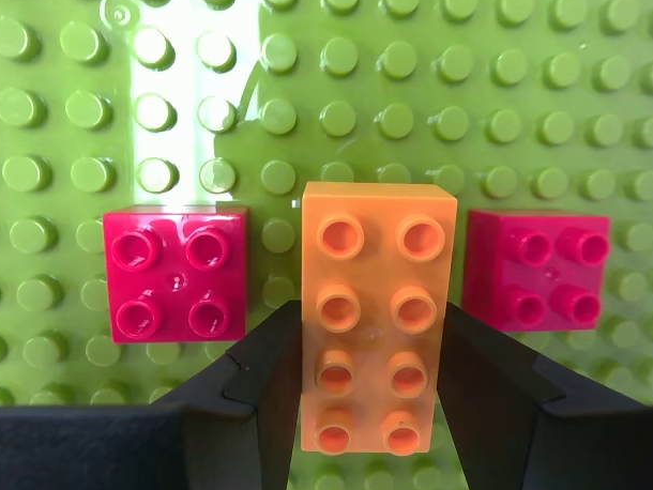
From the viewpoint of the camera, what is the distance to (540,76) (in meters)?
0.118

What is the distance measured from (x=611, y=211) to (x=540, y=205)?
0.024 meters

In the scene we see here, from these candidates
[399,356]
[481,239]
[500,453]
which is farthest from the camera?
[481,239]

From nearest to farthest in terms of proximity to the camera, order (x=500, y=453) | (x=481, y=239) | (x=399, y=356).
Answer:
(x=500, y=453) → (x=399, y=356) → (x=481, y=239)

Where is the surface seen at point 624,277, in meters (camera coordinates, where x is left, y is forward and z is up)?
(-0.095, 0.133, -0.011)

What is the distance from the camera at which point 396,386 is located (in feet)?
0.317

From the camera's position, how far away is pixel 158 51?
10.5 cm

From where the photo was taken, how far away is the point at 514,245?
10.6cm

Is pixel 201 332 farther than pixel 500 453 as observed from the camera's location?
Yes

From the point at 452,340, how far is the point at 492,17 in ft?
0.290

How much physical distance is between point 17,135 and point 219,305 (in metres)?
0.069

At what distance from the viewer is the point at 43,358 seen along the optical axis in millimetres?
118

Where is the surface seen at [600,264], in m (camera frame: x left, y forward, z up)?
(-0.072, 0.110, -0.005)

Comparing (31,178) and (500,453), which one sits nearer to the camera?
(500,453)

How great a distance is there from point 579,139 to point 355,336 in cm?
9.0

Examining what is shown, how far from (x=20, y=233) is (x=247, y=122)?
6.6 cm

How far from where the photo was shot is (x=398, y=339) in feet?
0.313

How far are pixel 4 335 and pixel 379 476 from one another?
12.0 cm

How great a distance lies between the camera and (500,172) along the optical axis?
0.394 feet

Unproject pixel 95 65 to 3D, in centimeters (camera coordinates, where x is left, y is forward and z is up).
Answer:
(5.8, 10.6, 4.5)

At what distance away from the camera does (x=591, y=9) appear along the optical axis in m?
0.116

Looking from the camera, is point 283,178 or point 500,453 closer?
point 500,453

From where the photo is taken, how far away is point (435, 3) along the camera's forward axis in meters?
0.111
